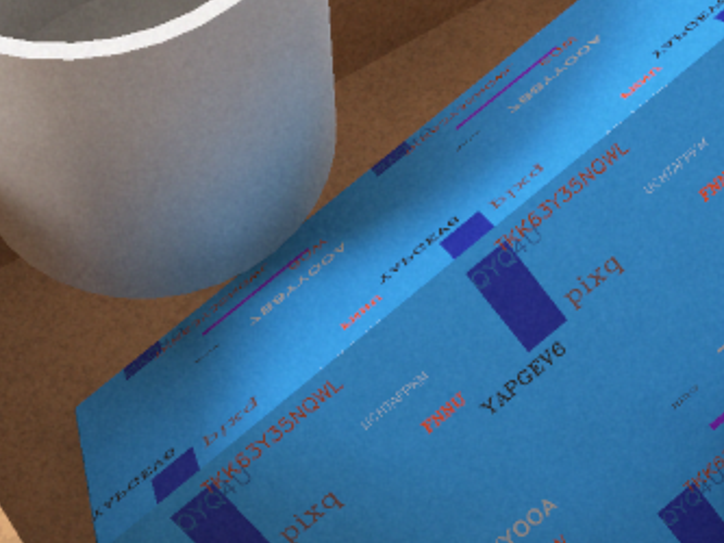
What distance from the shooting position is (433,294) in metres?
0.277

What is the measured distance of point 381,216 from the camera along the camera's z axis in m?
0.311

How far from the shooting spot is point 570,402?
29.1 centimetres

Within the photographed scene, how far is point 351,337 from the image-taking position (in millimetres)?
279
